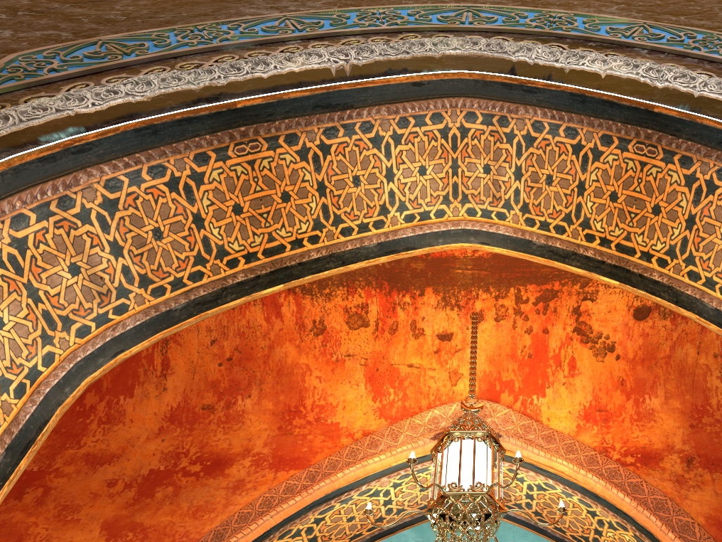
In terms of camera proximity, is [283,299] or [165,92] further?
[283,299]

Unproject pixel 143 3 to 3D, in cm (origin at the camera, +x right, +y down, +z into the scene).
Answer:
(-142, -178, 466)

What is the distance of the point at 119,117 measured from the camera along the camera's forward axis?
3.07m

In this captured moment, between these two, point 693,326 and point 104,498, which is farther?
point 104,498

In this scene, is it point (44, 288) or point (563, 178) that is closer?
point (44, 288)

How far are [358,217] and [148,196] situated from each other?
1.08m

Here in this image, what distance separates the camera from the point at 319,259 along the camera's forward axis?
3.80m

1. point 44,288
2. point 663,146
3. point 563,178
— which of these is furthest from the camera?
point 563,178

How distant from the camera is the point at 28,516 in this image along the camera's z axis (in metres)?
5.30

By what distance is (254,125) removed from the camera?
325 cm

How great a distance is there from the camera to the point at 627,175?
3057 millimetres

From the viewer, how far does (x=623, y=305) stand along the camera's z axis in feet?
16.5

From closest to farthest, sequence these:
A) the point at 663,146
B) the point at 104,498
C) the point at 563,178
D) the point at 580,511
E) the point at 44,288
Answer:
the point at 663,146 → the point at 44,288 → the point at 563,178 → the point at 580,511 → the point at 104,498

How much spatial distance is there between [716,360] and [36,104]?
5152 mm

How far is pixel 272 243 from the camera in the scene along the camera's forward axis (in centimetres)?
364

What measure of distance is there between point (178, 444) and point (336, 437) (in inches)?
52.2

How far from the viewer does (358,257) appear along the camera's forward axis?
12.7 feet

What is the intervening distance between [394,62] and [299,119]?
62cm

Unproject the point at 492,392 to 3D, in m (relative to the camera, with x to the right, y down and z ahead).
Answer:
(1.17, 1.09, 5.28)

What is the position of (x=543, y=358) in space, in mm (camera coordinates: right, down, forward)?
(1643, 790, 5259)

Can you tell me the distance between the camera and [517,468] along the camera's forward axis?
10.7 feet

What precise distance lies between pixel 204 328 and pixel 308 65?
3268mm

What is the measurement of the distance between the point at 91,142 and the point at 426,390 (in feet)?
11.1
